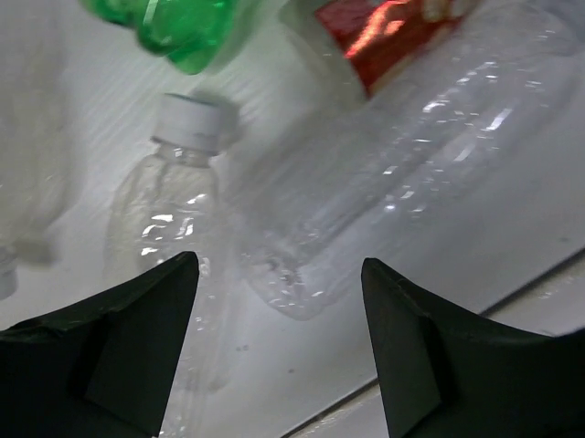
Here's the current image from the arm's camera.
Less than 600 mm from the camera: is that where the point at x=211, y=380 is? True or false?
true

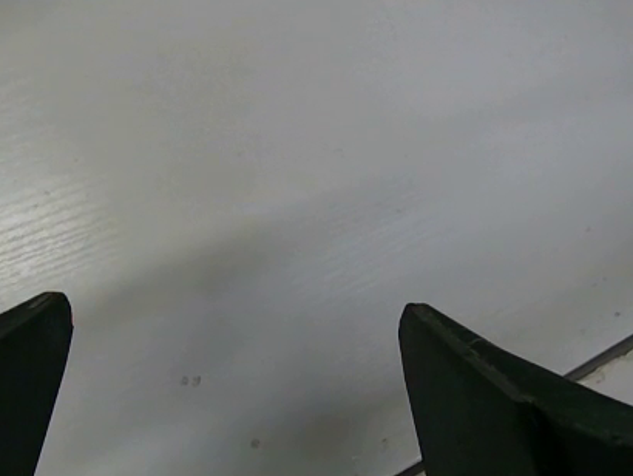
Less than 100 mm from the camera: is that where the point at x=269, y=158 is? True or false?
false

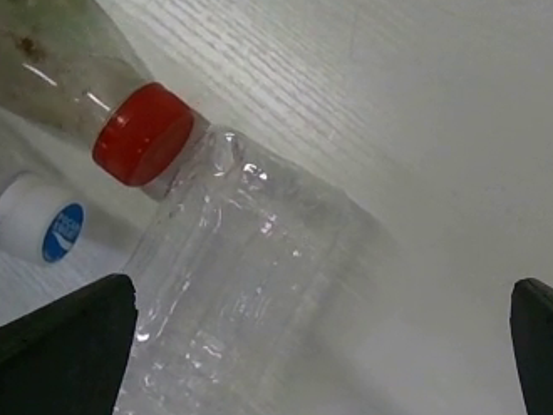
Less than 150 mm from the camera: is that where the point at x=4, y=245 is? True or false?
false

